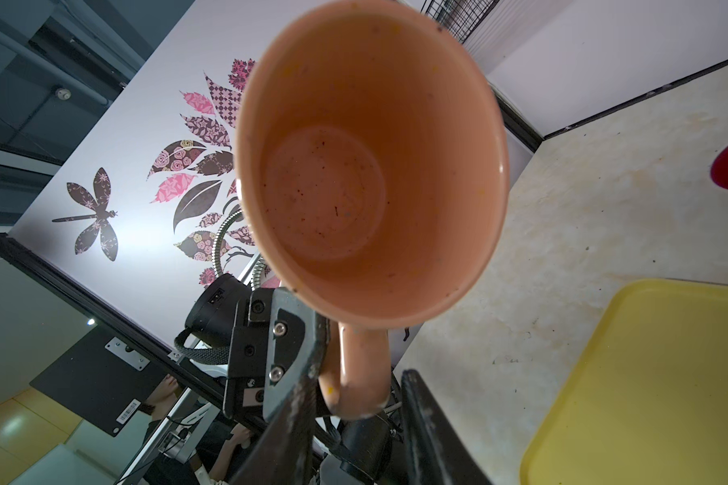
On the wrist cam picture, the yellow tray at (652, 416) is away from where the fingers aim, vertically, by 17 centimeters down.
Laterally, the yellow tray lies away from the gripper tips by 27 centimeters right.
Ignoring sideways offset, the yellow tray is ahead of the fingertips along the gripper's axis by 9 centimeters.
